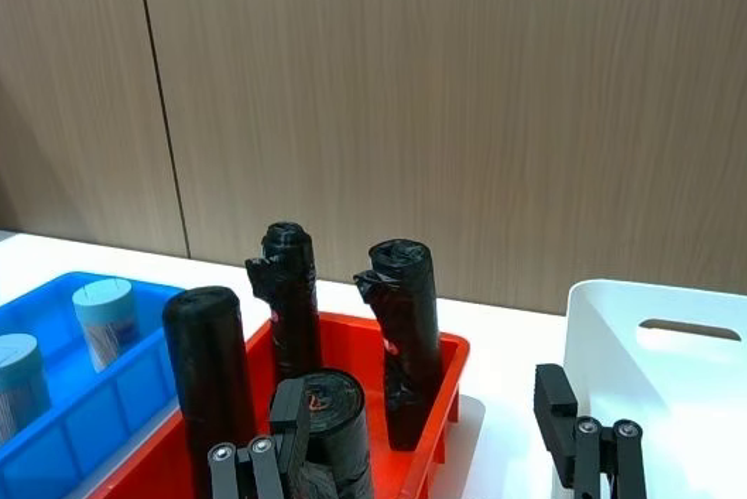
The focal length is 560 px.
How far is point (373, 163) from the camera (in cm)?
62.6
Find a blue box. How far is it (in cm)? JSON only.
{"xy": [13, 482], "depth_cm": 35.0}
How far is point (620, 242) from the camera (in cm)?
57.5
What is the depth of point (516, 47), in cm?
53.7
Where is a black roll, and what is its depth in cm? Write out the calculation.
Location: (202, 318)
Opposite edges: (180, 406), (250, 397)
Apparent size = sqrt((250 - 180)**2 + (406 - 397)**2) = 71 px
Actual size ~ 4.2 cm
Distance from the camera = focal length * actual size / apparent size = 560 * 4.2 / 71 = 33.1 cm
